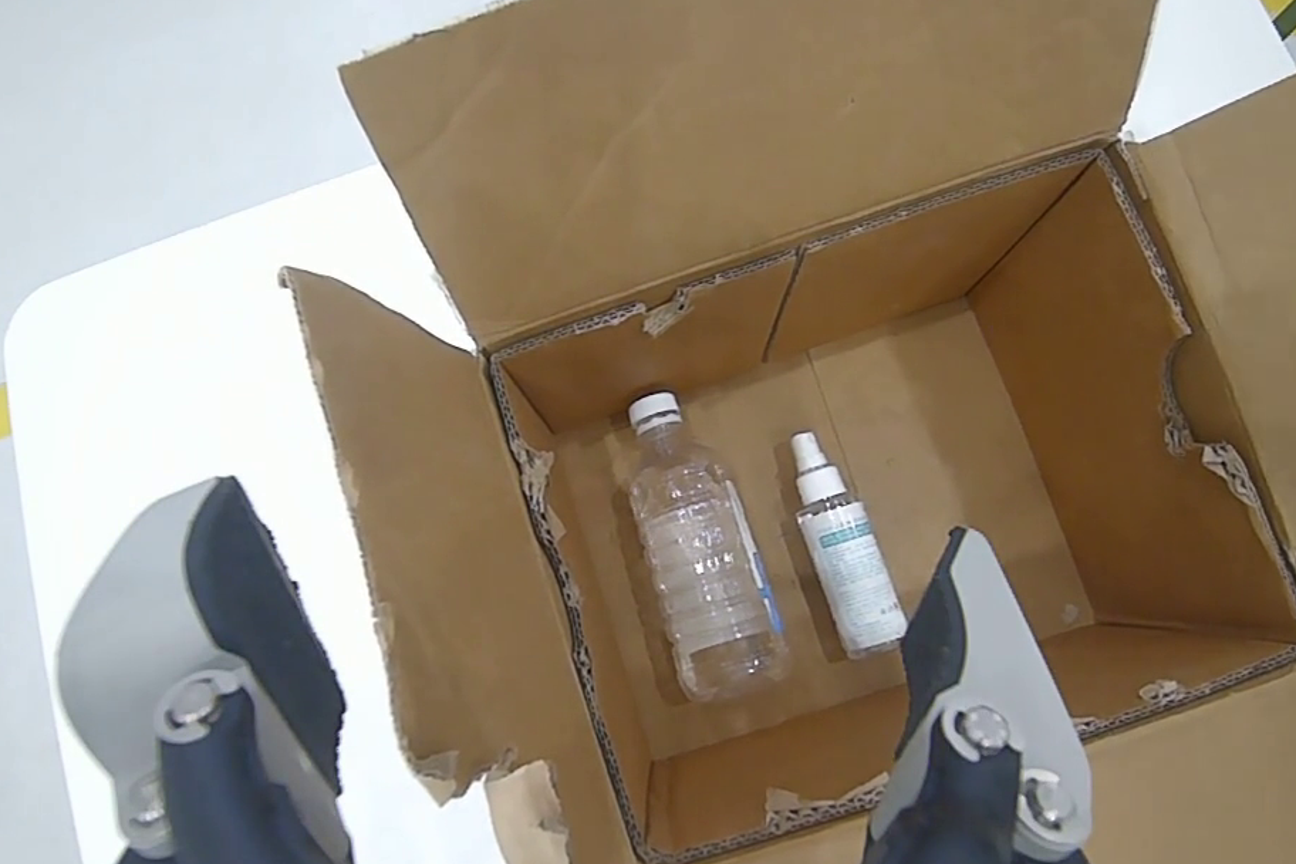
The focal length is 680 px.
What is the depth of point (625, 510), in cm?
44.7
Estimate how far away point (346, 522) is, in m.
0.467
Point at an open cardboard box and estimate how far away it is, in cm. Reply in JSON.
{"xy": [1158, 341], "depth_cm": 29.5}
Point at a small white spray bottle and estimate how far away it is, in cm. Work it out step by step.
Position in the image: (843, 552)
Edge pixels: (800, 433), (880, 650)
Apparent size = √((880 − 800)² + (650 − 433)²) = 231 px
Real size ≈ 13.8 cm
Distance from the camera = focal length × real size ÷ apparent size = 680 × 13.8 ÷ 231 = 40.6 cm
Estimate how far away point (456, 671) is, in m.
0.196
